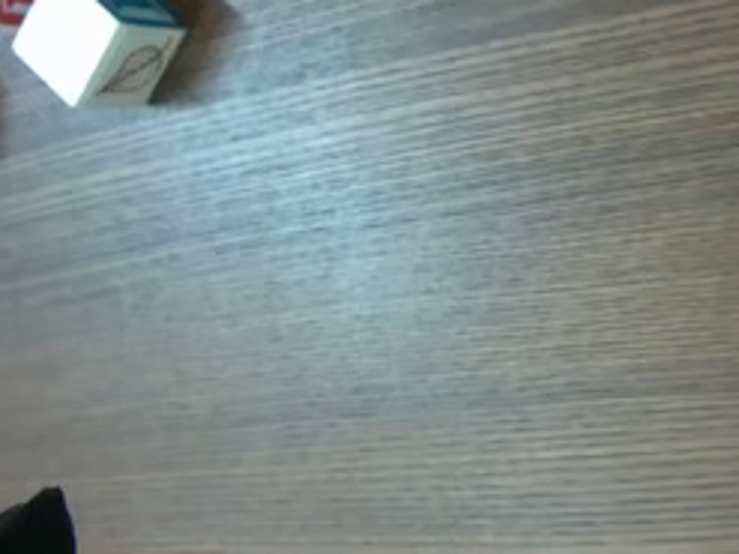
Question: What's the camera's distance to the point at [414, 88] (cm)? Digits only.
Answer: 27.3

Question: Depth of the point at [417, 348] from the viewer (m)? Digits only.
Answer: 0.286

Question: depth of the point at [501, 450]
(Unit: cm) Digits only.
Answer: 27.8

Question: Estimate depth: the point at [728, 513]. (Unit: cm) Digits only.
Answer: 24.8

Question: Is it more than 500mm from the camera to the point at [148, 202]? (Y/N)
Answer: N.

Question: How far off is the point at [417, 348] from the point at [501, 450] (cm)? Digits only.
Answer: 3.8

